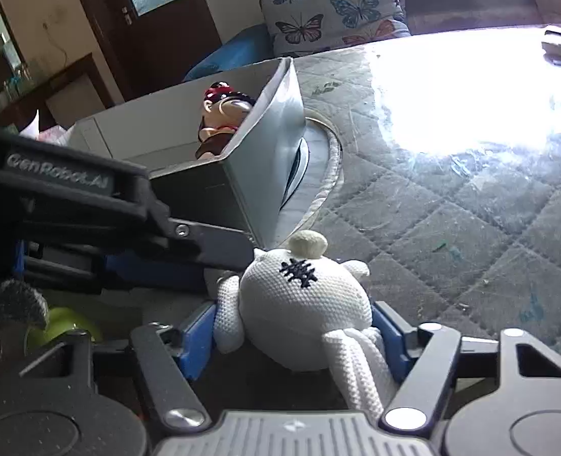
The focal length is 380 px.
**Question:** How far away from the viewer does the surface at (375,129) sit?
**Answer:** About 30.7 centimeters.

**Question:** Would you say the quilted cloth near (522,232) or the surface at (111,18) is farther from the camera?
**Answer:** The surface at (111,18).

**Question:** The surface at (512,304) is less than 10 centimeters from camera, true? (yes/no)
**Answer:** No.

**Question:** Would you say the surface at (370,69) lies more than 20 centimeters from where the camera is? (yes/no)
**Answer:** Yes.

**Question:** Can you tell how far the surface at (260,402) is from the camera?
**Answer:** About 15.6 centimeters.

**Question:** How far back from the lens is the surface at (9,69)?
**Answer:** About 254.3 centimeters.

**Question:** distance camera the surface at (151,41)
**Answer:** About 224.6 centimeters.

